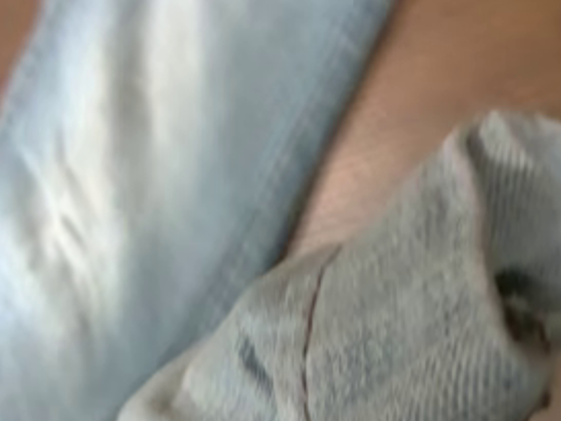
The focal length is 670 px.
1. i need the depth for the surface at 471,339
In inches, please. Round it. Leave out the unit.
3
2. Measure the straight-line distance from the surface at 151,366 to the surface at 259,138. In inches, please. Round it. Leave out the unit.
6
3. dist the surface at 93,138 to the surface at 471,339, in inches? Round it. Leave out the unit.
14
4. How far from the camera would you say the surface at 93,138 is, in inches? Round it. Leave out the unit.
16
